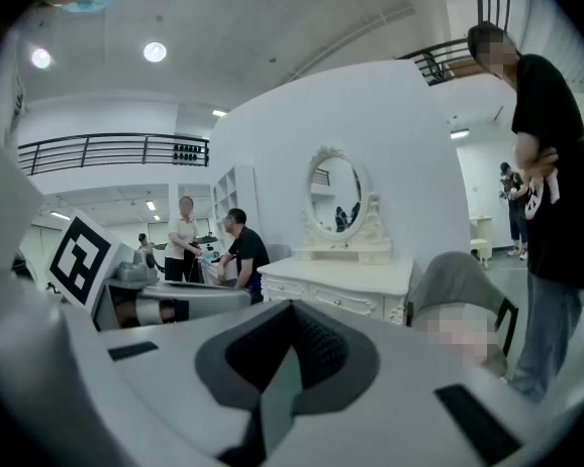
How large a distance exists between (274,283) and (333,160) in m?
0.991

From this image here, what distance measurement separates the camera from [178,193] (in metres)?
2.889

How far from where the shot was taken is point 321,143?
1093mm

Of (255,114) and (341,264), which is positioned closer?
(341,264)

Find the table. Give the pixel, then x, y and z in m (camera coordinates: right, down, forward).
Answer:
[339, 280], at (0.228, 0.230, 0.698)

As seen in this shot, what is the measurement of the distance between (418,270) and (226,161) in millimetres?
2980

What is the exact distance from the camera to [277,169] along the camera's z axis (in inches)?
59.66

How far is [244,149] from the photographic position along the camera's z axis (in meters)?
1.980

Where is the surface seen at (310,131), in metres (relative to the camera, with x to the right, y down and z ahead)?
(0.160, -0.880, 1.146)

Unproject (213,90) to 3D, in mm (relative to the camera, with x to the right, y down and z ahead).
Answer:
(-2250, -4000, 2980)

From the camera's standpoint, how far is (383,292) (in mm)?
533

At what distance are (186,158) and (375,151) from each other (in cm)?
432.0

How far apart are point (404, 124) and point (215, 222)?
2.638 metres

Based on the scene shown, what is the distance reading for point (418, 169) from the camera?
2.200ft

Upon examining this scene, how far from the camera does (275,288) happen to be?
1016mm

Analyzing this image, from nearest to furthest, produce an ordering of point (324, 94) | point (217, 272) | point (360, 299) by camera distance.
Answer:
point (360, 299), point (324, 94), point (217, 272)

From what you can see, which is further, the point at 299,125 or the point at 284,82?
the point at 284,82

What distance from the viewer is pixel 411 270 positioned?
614 mm
